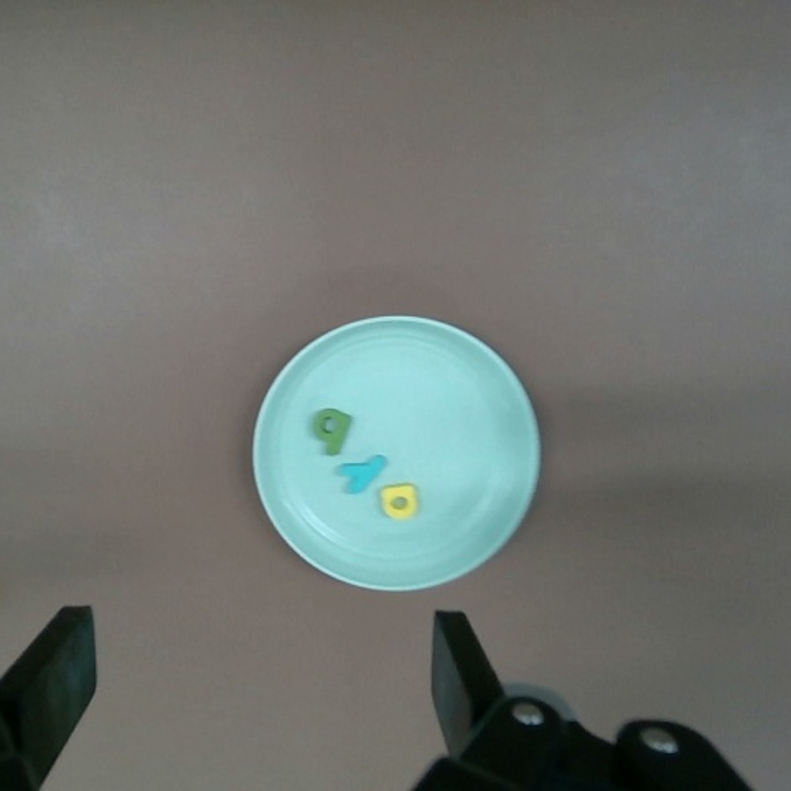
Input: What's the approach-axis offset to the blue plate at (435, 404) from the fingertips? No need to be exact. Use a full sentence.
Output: The gripper's remaining advance to be level with the blue plate at (435, 404) is 12 inches.
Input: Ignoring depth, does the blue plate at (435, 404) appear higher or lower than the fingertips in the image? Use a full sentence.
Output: In the image, the blue plate at (435, 404) appears higher than the fingertips.
